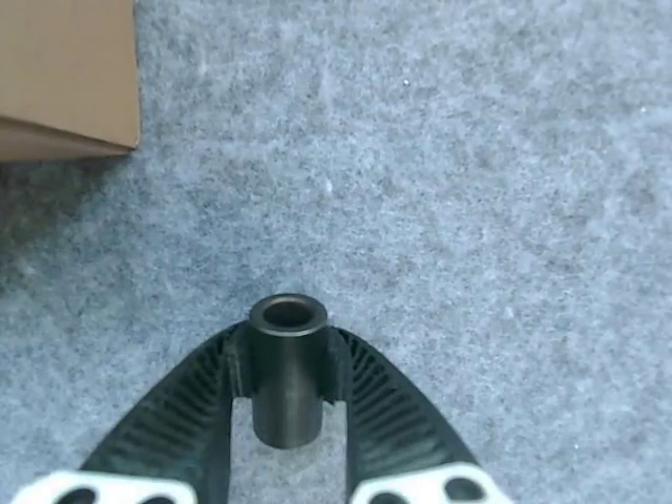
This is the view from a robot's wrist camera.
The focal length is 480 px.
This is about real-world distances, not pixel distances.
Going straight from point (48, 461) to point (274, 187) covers 0.11 m.
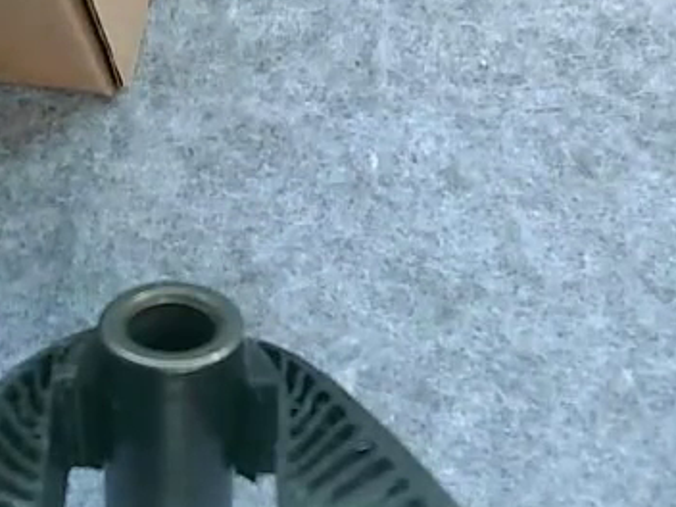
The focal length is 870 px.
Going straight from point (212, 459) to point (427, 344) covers 0.06 m.
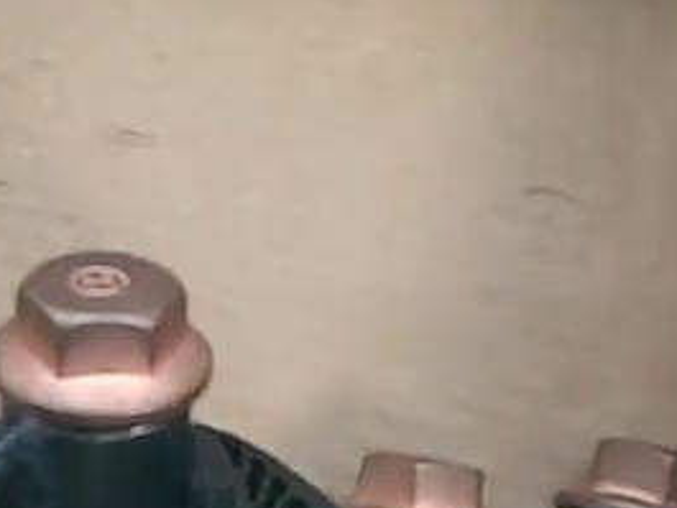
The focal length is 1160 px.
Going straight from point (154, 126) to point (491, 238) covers 0.05 m.
